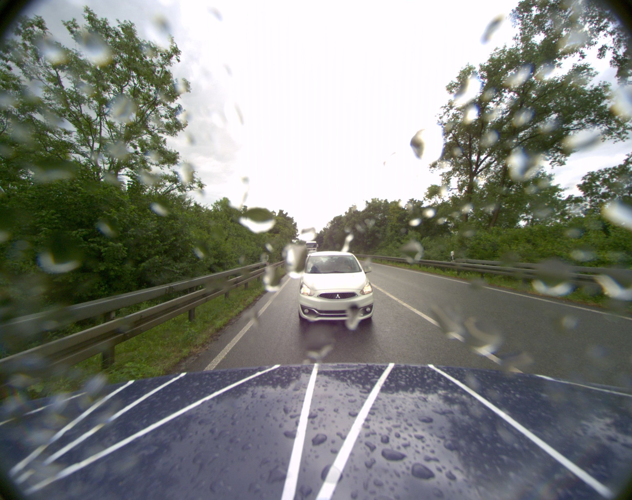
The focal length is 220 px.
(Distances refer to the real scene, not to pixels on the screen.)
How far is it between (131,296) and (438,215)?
3380cm

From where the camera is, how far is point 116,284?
579 cm

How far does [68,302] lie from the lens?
5218 millimetres

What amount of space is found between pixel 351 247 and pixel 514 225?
108ft

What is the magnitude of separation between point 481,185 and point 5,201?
36.5 m

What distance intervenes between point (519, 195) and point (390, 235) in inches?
538

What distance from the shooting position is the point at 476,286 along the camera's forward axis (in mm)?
8848

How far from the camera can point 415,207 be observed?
26.4m

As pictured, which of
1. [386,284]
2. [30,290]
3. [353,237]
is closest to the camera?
[30,290]

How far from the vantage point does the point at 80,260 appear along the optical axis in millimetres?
4715

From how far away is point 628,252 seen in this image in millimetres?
7307

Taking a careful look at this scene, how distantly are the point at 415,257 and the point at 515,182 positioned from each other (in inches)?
538

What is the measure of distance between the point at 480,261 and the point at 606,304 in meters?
6.57

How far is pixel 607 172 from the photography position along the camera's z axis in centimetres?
2365

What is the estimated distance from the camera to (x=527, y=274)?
756 centimetres

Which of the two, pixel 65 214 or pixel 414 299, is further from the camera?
pixel 414 299

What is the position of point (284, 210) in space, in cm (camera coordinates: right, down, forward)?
(-784, -1013, 5377)

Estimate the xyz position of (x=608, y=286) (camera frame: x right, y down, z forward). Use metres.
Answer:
(7.17, 0.82, 5.46)

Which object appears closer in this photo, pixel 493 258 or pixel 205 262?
pixel 205 262

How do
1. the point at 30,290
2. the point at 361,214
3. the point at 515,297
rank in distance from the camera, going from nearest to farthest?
1. the point at 30,290
2. the point at 515,297
3. the point at 361,214

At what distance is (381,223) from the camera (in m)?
37.7

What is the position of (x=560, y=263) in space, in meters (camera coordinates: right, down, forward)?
(9.68, 0.43, 8.83)

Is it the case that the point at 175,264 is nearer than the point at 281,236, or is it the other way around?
the point at 175,264
